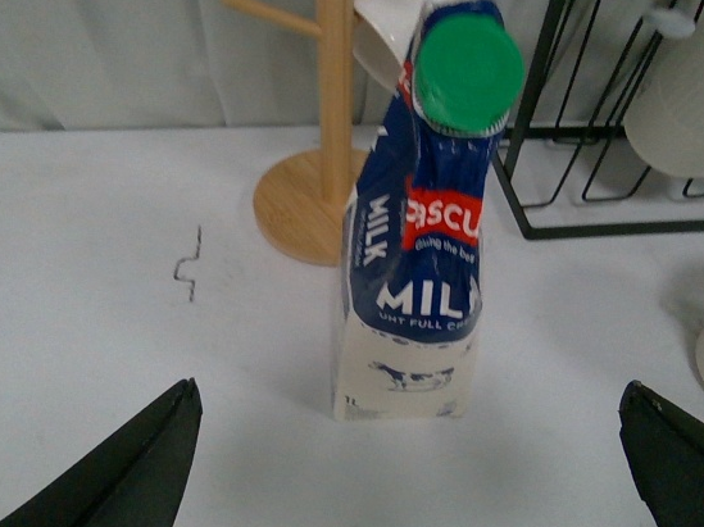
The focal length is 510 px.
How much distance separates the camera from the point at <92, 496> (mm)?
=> 68 mm
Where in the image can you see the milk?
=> <430, 218>
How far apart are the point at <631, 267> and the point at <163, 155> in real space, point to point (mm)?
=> 392 mm
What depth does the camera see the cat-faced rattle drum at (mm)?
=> Not found
